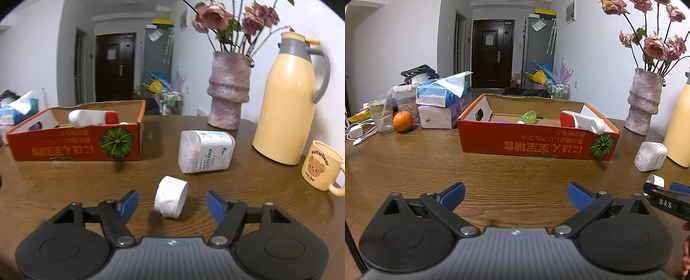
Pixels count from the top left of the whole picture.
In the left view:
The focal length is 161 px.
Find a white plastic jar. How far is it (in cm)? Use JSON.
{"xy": [206, 151], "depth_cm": 24.2}
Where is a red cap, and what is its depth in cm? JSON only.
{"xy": [111, 117], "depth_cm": 33.8}
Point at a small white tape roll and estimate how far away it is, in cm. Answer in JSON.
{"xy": [171, 199], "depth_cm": 15.9}
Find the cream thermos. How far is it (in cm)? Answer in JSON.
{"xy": [289, 99], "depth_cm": 25.4}
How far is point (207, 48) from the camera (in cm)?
113.1
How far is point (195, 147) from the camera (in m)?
0.237
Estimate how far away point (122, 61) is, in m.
3.821
